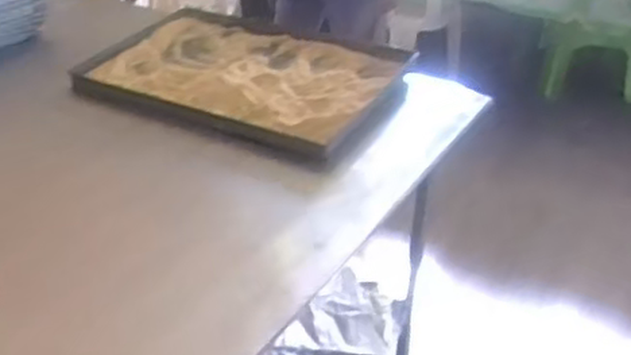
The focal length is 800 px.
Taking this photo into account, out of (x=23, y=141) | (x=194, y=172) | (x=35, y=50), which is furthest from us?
(x=35, y=50)

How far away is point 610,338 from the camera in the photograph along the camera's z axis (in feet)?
6.926

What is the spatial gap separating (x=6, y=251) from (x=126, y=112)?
385 mm

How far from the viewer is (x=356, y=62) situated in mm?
1342

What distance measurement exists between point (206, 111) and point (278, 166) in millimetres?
167

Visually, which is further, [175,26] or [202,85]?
[175,26]

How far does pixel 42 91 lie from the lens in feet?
3.952

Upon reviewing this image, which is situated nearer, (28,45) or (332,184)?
(332,184)

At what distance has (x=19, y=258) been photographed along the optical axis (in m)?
0.818

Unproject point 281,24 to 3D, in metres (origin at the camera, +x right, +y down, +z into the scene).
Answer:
(-0.102, -0.451, 2.351)

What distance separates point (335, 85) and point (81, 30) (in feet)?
1.605

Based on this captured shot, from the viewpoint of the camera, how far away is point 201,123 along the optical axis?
3.721 feet

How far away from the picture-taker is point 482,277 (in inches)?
94.14

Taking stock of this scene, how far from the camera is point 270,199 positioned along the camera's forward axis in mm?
969

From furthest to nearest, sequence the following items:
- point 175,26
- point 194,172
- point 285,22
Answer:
point 285,22 > point 175,26 > point 194,172

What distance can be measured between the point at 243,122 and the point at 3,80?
41.7 cm

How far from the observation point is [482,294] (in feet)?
7.745

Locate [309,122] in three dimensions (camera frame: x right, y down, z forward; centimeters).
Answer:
(-0.9, -7.7, 111.7)

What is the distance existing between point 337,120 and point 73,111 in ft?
1.306

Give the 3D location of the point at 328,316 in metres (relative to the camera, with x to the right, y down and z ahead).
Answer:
(0.019, 0.223, 1.296)

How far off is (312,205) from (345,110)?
0.204 meters

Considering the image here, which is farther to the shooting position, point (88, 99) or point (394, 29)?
point (394, 29)

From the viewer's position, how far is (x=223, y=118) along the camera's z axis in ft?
3.713
